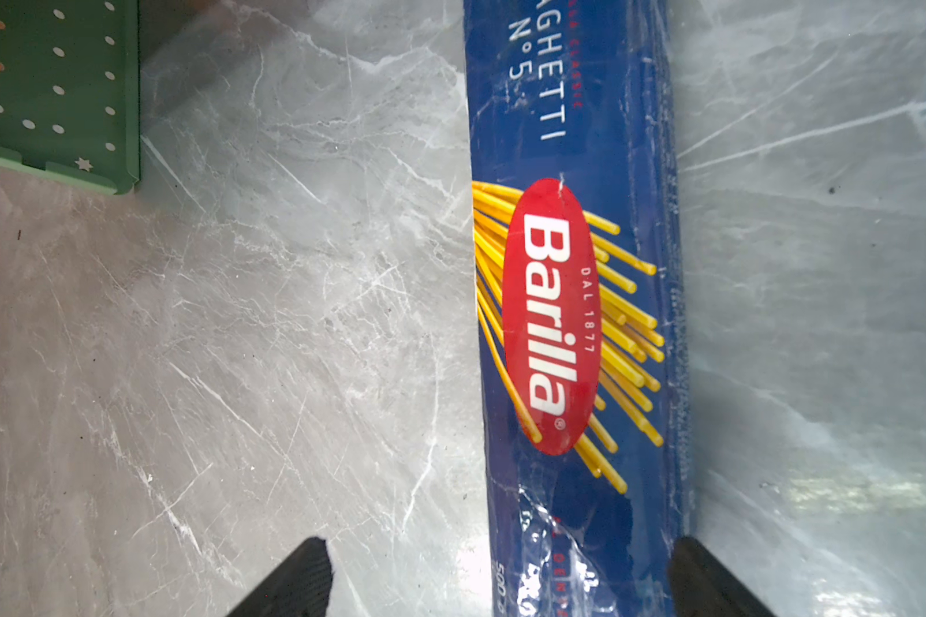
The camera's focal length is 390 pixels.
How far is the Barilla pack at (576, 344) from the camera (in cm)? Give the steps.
Physical size ~ 6.7 cm
Edge pixels: (480, 350), (683, 339)
Size in pixels = sqrt((683 - 480)**2 + (350 - 339)**2) = 203 px
Distance from the camera = focal length * physical size / size in pixels = 390 * 6.7 / 203 = 12.9 cm
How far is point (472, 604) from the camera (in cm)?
18.2
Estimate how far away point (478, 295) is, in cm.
14.5
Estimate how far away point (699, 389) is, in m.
0.143
